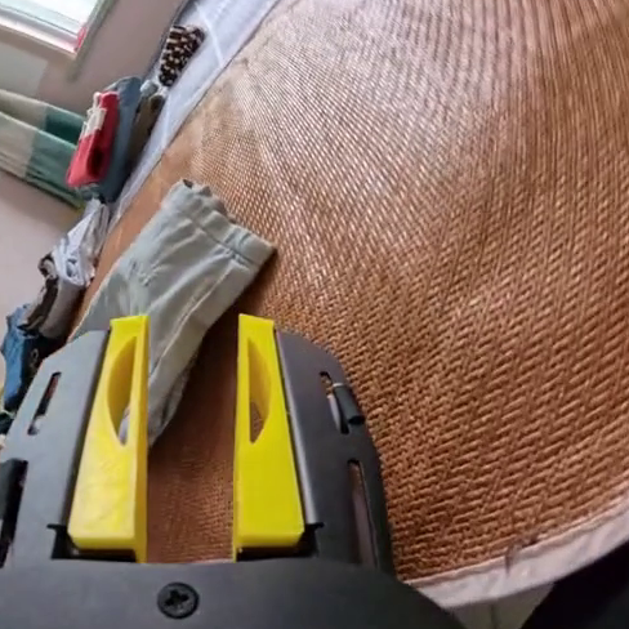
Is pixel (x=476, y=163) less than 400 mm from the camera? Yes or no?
Yes
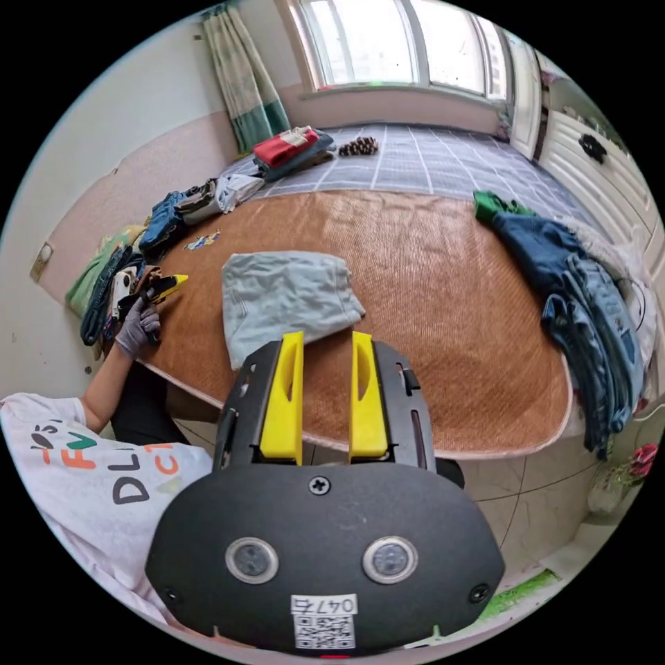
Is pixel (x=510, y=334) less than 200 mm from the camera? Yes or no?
No
